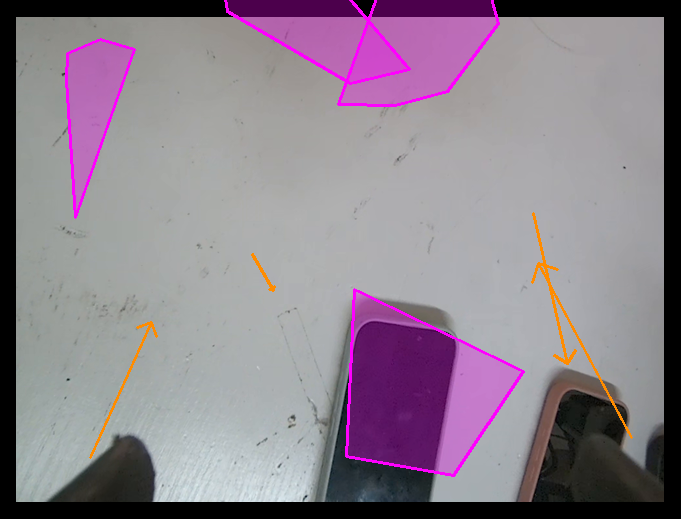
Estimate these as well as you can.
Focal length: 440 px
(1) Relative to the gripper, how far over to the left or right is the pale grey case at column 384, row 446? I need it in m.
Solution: Right by 0.014 m.
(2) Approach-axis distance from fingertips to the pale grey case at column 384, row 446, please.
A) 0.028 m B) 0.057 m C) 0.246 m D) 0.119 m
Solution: D
